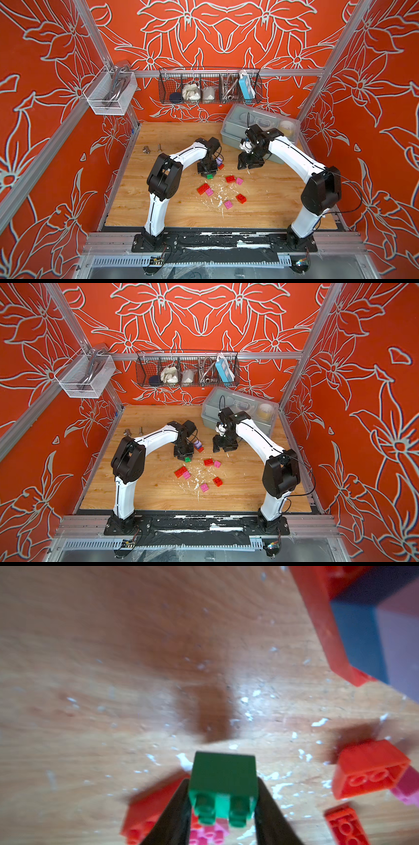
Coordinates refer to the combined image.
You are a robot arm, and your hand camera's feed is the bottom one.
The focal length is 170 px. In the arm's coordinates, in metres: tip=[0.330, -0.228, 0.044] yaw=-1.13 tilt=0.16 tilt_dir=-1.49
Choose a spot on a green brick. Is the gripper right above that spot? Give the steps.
Green brick: pixel (223, 768)
Going straight down, the gripper lands at: (219, 785)
Offset right in the image ≈ 0.002 m
Offset up in the image ≈ 0.016 m
Image right, in the arm's axes = (cos(yaw), sin(yaw)) = (cos(-1.13), sin(-1.13)) = (0.427, -0.904)
Image up, in the arm's axes = (-sin(yaw), cos(yaw)) = (0.904, 0.427)
Move = offset right × image right + offset up × image up = 0.002 × (0.427, -0.904) + 0.016 × (0.904, 0.427) = (0.015, 0.005) m
Target = tip + move = (0.330, -0.228) + (0.015, 0.005) = (0.345, -0.223) m
Length of the move = √(0.015² + 0.005²) = 0.016 m
Lined up (within 0.02 m)? 0.016 < 0.02, so yes
